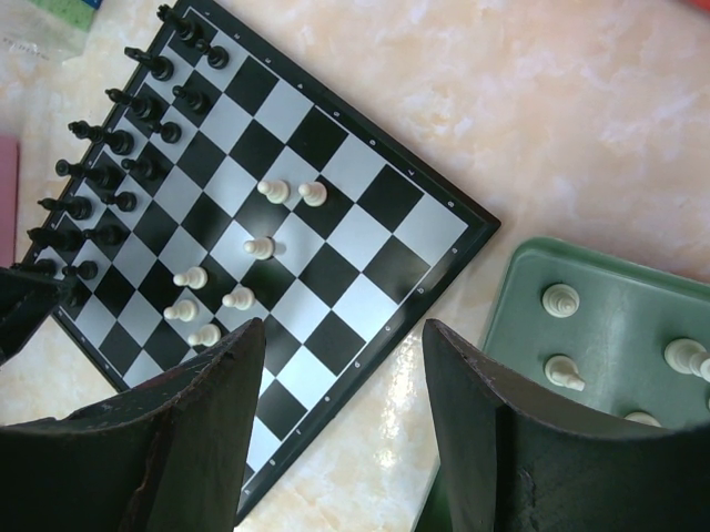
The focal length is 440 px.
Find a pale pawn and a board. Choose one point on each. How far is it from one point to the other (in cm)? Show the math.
Pale pawn: pixel (193, 277), depth ≈ 30.3 cm
Board: pixel (363, 261), depth ≈ 27.7 cm
Difference across the image ≈ 11.8 cm
Depth difference = 30.3 - 27.7 = 2.6 cm
Straight-line distance = sqrt(difference across the image^2 + depth difference^2) = sqrt(11.8^2 + 2.6^2) = 12.1 cm
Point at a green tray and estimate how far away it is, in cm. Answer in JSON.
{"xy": [637, 307], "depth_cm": 24.4}
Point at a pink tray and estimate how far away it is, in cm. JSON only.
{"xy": [8, 144], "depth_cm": 37.8}
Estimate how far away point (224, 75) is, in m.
0.30
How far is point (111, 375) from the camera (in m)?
0.34
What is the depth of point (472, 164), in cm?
27.2
